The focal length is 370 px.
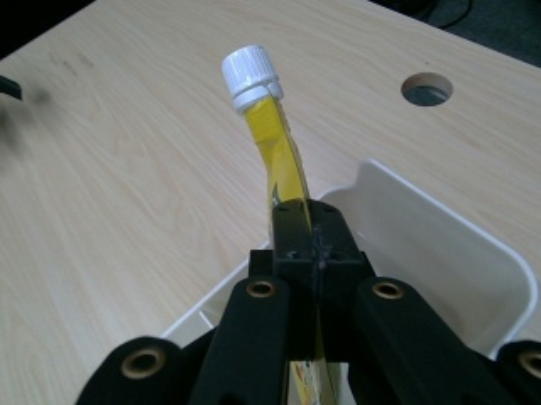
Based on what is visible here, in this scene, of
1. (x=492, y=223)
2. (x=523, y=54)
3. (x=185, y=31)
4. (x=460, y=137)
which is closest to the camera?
(x=492, y=223)

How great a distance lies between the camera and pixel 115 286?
332mm

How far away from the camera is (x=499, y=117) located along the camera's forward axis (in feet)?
1.112

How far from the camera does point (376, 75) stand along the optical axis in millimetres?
397

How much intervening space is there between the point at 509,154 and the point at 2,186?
540 mm

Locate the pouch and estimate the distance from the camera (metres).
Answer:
(281, 159), 0.125 metres

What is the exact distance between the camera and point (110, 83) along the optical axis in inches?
19.18

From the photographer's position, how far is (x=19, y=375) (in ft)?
1.008

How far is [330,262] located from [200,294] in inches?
9.89

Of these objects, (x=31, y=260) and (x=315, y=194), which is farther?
(x=31, y=260)

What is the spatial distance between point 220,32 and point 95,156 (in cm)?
23.2

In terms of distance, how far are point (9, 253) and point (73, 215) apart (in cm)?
7.6

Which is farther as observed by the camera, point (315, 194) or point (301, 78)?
point (301, 78)

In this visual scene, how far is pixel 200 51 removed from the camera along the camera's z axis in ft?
1.577

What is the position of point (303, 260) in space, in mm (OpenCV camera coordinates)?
(7, 13, 81)

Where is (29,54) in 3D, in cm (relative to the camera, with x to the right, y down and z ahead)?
(-38.0, -23.4, 57.1)

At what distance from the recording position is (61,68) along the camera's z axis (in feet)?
1.752

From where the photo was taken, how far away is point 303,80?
0.416 m
